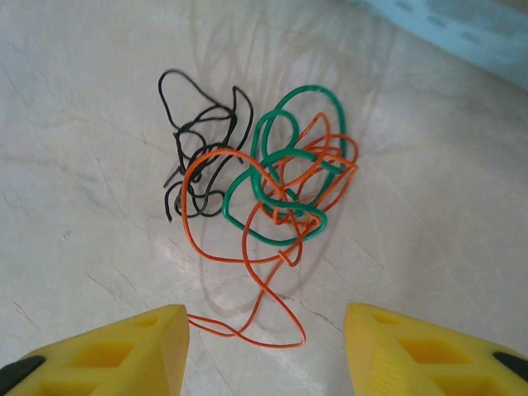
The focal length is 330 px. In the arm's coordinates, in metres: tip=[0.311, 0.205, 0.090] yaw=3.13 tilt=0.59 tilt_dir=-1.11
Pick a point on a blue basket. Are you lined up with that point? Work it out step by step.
Blue basket: at (484, 32)
Spot straight below the gripper: (308, 274)
Offset right in the picture ~ 0.071 m
Offset up in the picture ~ 0.095 m
Picture right, in the arm's axes = (cos(yaw), sin(yaw)) = (cos(3.13), sin(3.13)) = (-1.000, 0.012)
Picture up, in the arm's axes = (-sin(yaw), cos(yaw)) = (-0.012, -1.000)
Move = offset right * picture right + offset up * picture up = 0.071 * (-1.000, 0.012) + 0.095 * (-0.012, -1.000) = (-0.072, -0.094) m
Goal = tip + move = (0.311, 0.205) + (-0.072, -0.094) = (0.239, 0.111) m
Distance to move = sqrt((-0.072)**2 + (-0.094)**2) = 0.118 m
Lined up (within 0.02 m)? 0.118 >= 0.02, so no
